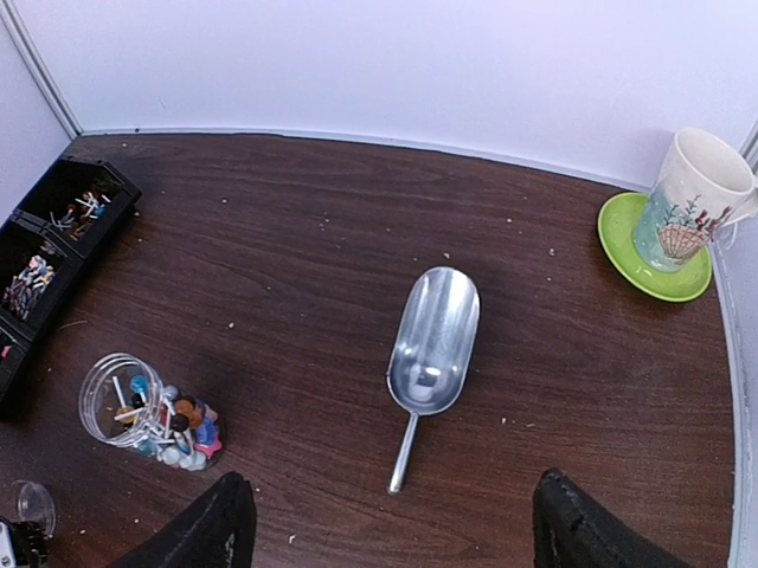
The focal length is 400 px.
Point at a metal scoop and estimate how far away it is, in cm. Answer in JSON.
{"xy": [432, 348], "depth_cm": 29.6}
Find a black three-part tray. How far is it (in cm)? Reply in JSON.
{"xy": [72, 249], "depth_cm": 38.3}
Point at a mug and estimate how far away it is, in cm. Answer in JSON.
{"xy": [704, 192], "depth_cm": 26.7}
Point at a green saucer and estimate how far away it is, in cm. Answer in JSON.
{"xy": [685, 284], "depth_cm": 35.1}
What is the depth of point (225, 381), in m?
0.340
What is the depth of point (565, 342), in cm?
34.2
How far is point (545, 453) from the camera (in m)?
0.289
